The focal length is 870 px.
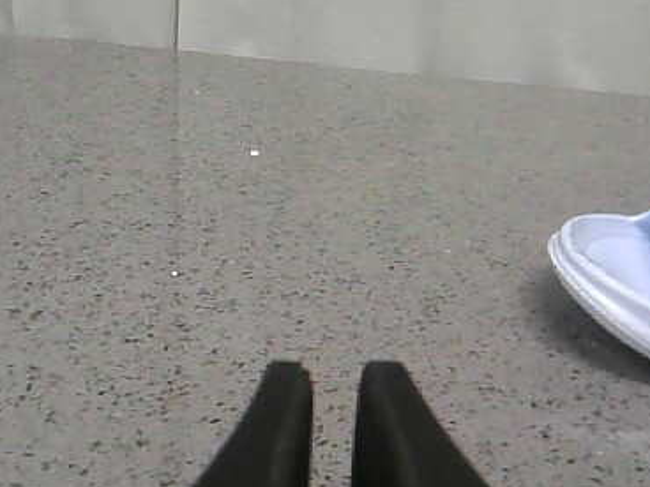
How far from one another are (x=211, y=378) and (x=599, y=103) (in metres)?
0.410

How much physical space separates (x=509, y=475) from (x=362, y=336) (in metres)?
0.077

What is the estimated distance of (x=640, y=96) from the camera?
0.621m

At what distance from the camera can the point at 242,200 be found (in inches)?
15.89

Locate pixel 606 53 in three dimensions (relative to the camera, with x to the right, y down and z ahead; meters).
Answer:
(0.201, -0.135, 0.612)

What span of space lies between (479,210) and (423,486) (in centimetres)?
33.8

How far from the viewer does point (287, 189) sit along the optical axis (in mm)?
418

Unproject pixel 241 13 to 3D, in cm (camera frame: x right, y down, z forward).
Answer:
(-6.0, -16.3, 60.8)

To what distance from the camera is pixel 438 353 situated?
30.2 cm

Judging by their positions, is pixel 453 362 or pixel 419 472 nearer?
pixel 419 472

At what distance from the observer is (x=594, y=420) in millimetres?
276

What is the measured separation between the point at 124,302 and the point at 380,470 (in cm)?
23.8

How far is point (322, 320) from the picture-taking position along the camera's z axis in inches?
12.42

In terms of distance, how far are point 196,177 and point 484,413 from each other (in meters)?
0.204

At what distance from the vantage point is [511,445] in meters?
0.262

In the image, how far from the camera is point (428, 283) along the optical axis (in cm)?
34.6

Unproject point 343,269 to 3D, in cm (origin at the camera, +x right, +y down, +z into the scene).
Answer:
(0.7, 1.0, 35.1)

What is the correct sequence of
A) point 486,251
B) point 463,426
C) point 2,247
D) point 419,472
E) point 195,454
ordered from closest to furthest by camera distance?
1. point 419,472
2. point 195,454
3. point 463,426
4. point 2,247
5. point 486,251

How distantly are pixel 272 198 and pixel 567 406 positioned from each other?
0.178 metres

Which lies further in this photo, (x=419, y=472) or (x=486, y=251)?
(x=486, y=251)

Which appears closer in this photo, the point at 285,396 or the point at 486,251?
the point at 285,396

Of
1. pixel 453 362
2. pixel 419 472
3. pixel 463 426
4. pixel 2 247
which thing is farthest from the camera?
pixel 2 247

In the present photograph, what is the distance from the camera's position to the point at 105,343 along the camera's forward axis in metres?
0.291
